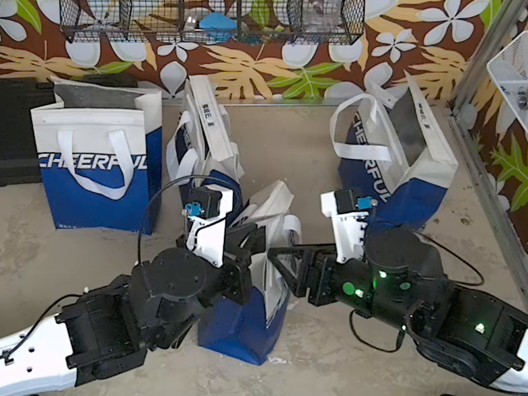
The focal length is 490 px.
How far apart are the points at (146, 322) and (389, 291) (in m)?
0.26
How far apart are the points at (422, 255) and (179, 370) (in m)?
0.50
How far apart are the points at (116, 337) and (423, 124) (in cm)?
60.5
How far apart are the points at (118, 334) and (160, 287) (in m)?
0.08
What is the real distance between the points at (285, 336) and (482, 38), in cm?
80.4
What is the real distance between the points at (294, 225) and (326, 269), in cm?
16.6
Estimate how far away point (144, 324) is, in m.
0.50
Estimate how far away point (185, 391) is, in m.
0.82
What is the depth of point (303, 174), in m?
1.10
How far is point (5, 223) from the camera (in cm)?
101.9
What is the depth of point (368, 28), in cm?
110.5
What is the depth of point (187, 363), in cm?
85.0
